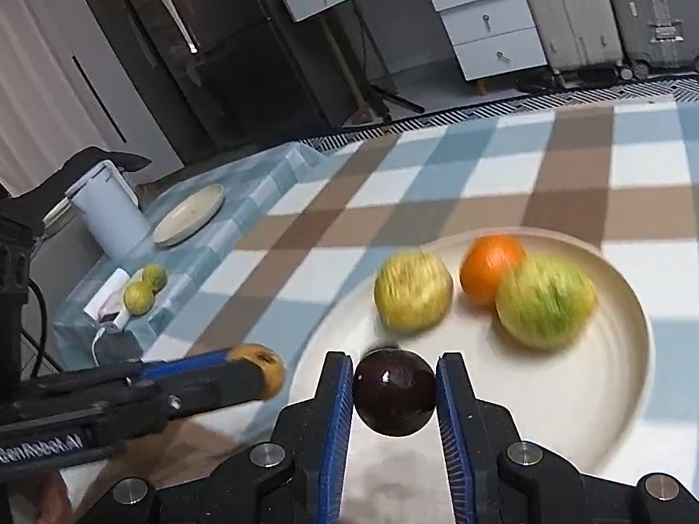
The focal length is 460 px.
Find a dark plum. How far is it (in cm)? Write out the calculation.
Position in the image: (395, 392)
Opposite edges: (394, 347), (394, 437)
Size in the image = 437 - 347 = 90 px
Actual size ≈ 2.5 cm
Depth = focal length · actual size / size in the image = 460 · 2.5 / 90 = 12.8 cm
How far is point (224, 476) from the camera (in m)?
0.071
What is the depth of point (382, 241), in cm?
38.9
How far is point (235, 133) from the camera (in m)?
2.477
